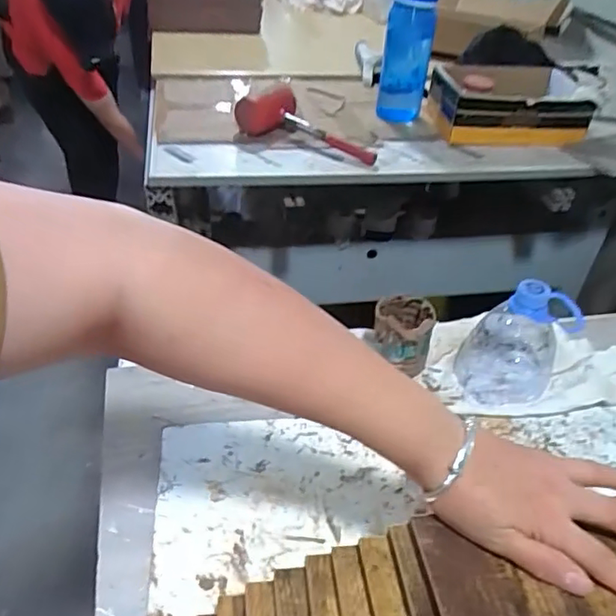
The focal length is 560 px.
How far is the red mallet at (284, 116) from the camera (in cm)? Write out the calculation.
Edge pixels: (234, 119), (377, 154)
True size: about 30.3 cm
Apparent size = sqrt((377 - 234)^2 + (154 - 119)^2) = 147 px
Depth = focal length * true size / apparent size = 560 * 30.3 / 147 = 115.4 cm
